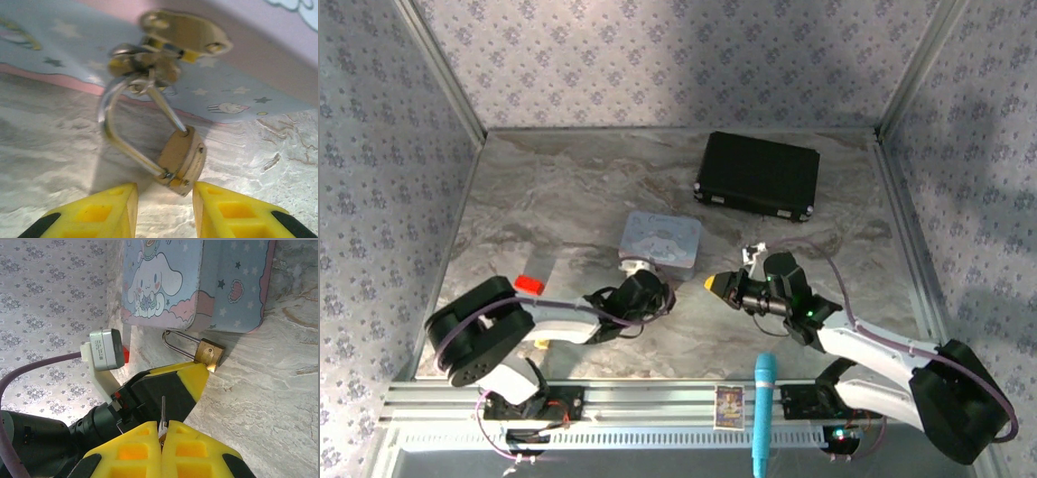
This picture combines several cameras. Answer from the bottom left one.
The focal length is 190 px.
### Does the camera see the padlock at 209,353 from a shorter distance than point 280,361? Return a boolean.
false

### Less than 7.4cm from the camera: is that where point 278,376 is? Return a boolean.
false

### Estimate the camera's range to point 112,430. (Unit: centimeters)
I'd say 19.6cm.

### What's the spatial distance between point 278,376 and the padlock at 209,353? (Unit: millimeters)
Around 71mm.

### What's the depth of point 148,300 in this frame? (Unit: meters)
I'd say 0.194m.

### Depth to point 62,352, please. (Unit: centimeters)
67.1cm, roughly.

